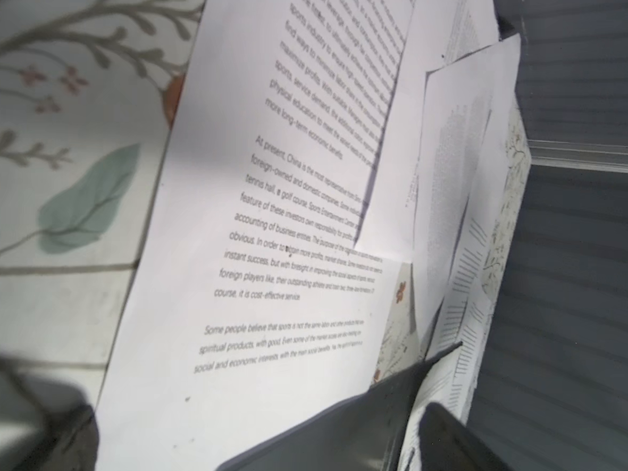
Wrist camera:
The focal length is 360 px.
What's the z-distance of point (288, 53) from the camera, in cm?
12.5 centimetres
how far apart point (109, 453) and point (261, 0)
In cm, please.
13.5 centimetres
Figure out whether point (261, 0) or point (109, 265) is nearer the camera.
Point (109, 265)
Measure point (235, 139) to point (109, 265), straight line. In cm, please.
5.3 centimetres
